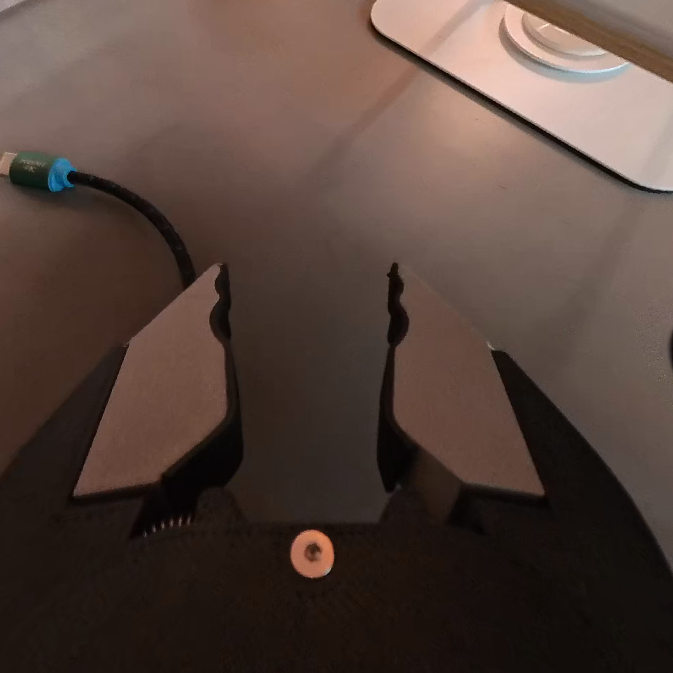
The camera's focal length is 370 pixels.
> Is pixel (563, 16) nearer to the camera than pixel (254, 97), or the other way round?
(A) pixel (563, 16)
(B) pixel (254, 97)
A
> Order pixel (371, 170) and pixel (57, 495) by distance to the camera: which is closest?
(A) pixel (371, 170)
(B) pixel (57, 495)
B
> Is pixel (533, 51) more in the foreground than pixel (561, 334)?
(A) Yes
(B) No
B
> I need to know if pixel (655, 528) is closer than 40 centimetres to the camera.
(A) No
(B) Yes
B
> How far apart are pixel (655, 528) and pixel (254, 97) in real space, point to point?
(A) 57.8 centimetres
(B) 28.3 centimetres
B
